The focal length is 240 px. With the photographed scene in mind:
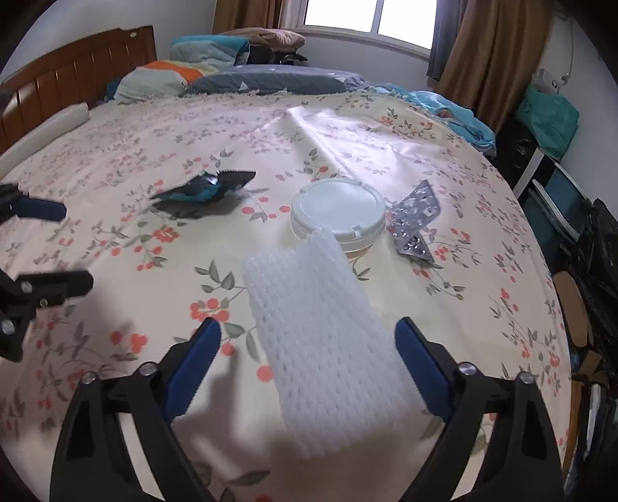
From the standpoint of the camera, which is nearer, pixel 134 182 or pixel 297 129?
pixel 134 182

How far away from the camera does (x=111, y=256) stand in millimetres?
164

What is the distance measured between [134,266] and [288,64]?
64.29 inches

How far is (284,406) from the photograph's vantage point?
4.39 inches

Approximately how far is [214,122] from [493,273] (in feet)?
1.778

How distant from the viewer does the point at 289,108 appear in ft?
1.661

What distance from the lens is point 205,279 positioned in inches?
6.41

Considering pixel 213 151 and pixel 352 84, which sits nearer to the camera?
pixel 213 151

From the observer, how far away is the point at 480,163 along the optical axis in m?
0.421

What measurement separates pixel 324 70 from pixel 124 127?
2.323 feet

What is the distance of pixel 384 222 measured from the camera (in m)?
0.197

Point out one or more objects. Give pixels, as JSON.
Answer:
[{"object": "white foam mesh sleeve", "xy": [321, 340]}]

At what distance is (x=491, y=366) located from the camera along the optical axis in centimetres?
13.0

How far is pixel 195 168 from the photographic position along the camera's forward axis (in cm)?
26.9

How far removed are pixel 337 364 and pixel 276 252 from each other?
9.4 centimetres

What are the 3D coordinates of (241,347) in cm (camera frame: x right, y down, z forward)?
(-3.9, 5.5, 13.3)

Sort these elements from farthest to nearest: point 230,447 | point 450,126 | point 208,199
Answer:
point 450,126 → point 208,199 → point 230,447

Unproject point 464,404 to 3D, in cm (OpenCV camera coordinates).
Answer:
(4.7, 4.4, 4.9)
